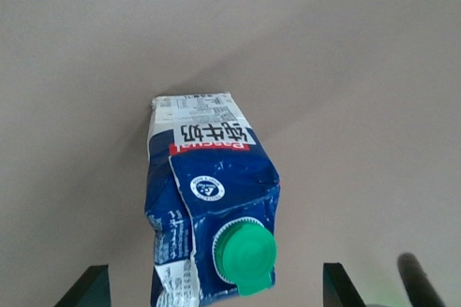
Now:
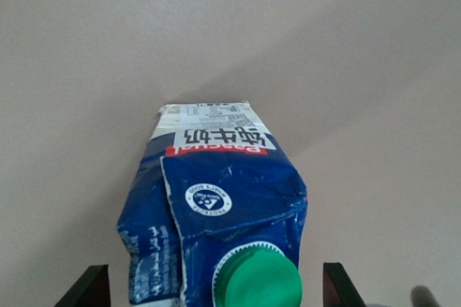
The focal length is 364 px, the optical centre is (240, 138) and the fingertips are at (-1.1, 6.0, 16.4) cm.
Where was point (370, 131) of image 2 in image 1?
[335, 114]
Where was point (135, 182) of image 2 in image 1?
[150, 175]
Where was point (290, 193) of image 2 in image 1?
[267, 181]
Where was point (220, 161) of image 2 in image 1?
[213, 157]
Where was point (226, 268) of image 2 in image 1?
[222, 238]
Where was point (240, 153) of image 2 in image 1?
[228, 149]
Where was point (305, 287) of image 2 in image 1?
[280, 249]
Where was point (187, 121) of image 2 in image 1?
[179, 115]
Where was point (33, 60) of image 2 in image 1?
[35, 60]
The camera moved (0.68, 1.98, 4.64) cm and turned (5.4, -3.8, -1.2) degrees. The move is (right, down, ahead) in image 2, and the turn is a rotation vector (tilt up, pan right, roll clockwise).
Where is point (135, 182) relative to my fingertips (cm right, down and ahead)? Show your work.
Same point in image 1: (150, 175)
Lens distortion: small
Corrected for the turn = (150, 175) rotated by (-5.4, 3.8, 1.2) degrees = (173, 208)
Parallax in x = 173 - 135 = 38 px
Pixels from centre = 173 - 240 = -67 px
Depth = (focal length * move right - pixels from centre * move ahead) / parallax = (364 * 0.68 - (-67) * 4.64) / 38 = (247.52 - (-310.88)) / 38 = 558.4 / 38 = 14.7 cm
Right of the camera = (x - centre x) * depth / focal length = (135 - 240) * 14.7 / 364 = -4.2 cm
Down from the camera = (y - centre y) * depth / focal length = (182 - 138) * 14.7 / 364 = 1.8 cm
Offset = (right, down, depth) - fingertips = (-4.2, 1.8, 14.7) - (-1.1, 6.0, 16.4) = (-3.1, -4.2, -1.7) cm
Between the fingers? no
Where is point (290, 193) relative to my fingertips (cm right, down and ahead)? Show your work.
Same point in image 1: (267, 181)
Lens distortion: small
Corrected for the turn = (267, 181) rotated by (-5.4, 3.8, 1.2) degrees = (291, 218)
Parallax in y = 218 - 193 = 25 px
Pixels from centre = 218 - 138 = 80 px
Depth = (focal length * move down - pixels from centre * move ahead) / parallax = (364 * 1.98 - 80 * 4.64) / 25 = (720.72 - 371.2) / 25 = 349.52 / 25 = 14.0 cm
Right of the camera = (x - centre x) * depth / focal length = (290 - 240) * 14.0 / 364 = 1.9 cm
Down from the camera = (y - centre y) * depth / focal length = (193 - 138) * 14.0 / 364 = 2.1 cm
Offset = (right, down, depth) - fingertips = (1.9, 2.1, 14.0) - (-1.1, 6.0, 16.4) = (3.0, -3.9, -2.4) cm
Between the fingers? no
